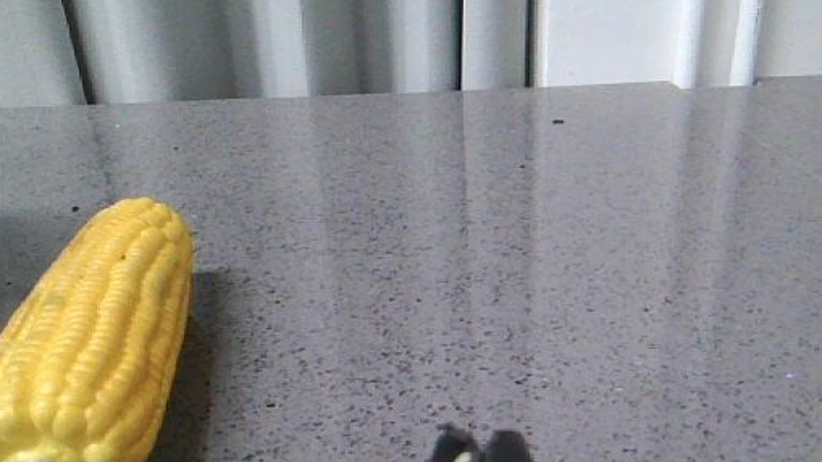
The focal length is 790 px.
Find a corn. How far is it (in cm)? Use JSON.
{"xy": [76, 361], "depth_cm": 21.1}
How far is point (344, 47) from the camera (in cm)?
67.1
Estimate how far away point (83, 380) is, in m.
0.21
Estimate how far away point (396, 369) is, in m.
0.29
